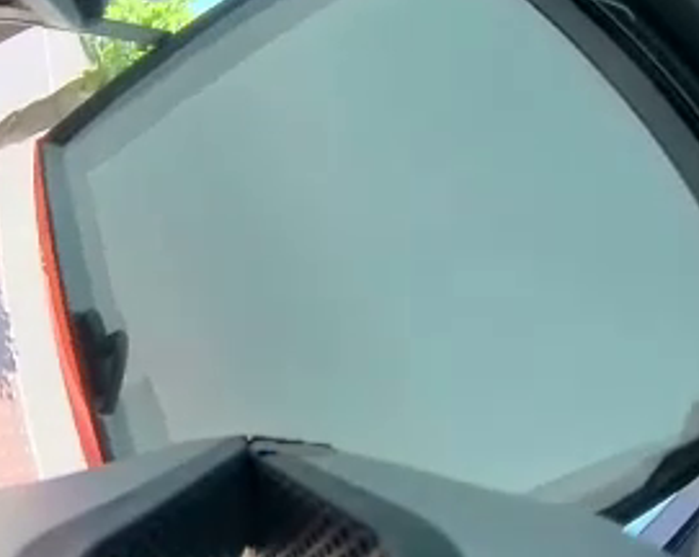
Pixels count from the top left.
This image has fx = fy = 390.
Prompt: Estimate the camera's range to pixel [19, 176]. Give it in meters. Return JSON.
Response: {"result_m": 0.497}

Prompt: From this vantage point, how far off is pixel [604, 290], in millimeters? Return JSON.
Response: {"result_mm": 398}

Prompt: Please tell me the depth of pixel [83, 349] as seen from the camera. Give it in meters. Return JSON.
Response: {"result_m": 0.437}

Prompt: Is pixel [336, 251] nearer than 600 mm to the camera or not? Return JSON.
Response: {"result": true}

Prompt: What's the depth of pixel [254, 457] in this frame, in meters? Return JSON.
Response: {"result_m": 0.100}

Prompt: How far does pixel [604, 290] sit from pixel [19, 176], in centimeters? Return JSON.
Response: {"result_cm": 85.3}

